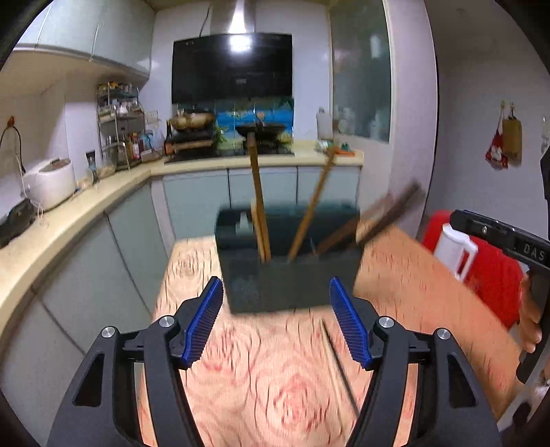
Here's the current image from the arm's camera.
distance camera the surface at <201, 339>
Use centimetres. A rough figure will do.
Around 8 cm.
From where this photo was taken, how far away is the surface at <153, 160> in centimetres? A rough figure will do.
Around 118 cm.
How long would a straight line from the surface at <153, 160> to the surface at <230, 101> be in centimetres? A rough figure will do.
Around 69 cm.
